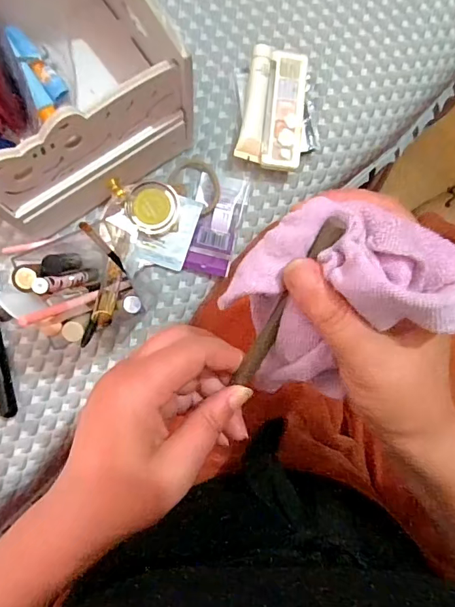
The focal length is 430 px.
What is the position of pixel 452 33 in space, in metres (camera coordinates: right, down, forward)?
(0.240, -0.288, 0.463)

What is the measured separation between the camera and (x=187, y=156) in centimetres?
43.2

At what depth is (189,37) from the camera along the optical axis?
0.44 metres

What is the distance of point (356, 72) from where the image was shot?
447 millimetres

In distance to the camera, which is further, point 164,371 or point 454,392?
point 454,392

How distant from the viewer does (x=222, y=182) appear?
419 mm

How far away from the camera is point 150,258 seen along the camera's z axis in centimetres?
41.7

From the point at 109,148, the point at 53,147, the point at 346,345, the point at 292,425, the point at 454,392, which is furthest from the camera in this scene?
the point at 454,392

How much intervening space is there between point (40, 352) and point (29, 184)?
0.16 meters

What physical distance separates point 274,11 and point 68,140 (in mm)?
279

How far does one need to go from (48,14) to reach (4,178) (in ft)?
0.50

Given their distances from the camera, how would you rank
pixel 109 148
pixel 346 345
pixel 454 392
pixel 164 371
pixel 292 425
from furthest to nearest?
pixel 454 392, pixel 292 425, pixel 109 148, pixel 164 371, pixel 346 345

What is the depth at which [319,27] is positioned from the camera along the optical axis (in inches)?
17.61

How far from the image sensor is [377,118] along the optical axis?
45.3 centimetres

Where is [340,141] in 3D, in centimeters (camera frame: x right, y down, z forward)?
(11.5, -16.6, 44.4)

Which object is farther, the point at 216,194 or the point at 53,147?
the point at 216,194

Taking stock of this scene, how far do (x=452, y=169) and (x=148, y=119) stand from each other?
2.972ft

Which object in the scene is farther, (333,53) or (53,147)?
(333,53)

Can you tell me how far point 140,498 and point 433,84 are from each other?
1.636 ft

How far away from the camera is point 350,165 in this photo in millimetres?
459

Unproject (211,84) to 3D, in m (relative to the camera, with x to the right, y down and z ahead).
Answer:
(-0.016, -0.221, 0.437)

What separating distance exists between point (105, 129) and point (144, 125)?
39mm

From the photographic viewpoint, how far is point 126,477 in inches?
8.42
